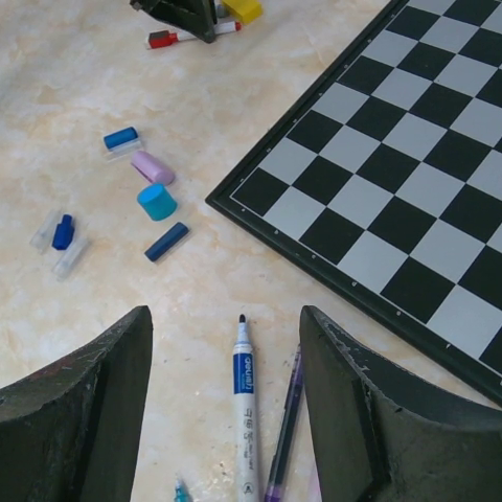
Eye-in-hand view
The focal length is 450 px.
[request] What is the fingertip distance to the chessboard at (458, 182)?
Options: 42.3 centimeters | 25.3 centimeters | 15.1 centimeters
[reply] 25.3 centimeters
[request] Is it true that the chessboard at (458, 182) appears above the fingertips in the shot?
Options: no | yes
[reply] yes
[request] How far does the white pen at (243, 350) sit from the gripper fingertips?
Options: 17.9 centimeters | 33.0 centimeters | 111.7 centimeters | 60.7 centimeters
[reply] 17.9 centimeters
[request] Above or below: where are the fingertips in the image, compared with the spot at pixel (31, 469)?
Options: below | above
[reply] above
